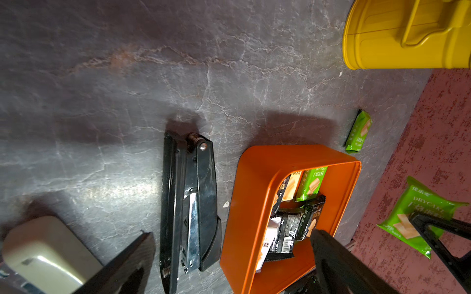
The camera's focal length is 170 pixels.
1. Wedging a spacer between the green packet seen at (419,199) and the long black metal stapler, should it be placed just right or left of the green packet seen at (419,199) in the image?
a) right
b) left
b
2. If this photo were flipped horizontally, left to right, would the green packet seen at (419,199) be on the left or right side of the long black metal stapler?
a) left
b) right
a
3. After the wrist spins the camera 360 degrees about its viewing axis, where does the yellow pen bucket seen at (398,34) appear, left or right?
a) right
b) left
a
